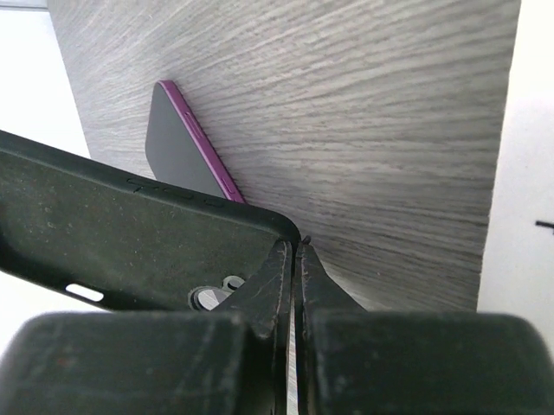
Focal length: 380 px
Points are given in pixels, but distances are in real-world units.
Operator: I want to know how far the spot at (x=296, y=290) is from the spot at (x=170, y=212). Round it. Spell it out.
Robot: Three inches.
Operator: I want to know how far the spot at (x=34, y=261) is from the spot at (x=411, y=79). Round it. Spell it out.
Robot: Eight inches.
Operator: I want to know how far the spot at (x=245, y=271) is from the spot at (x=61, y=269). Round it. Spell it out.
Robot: Four inches.
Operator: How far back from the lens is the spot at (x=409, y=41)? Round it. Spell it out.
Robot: Four inches.
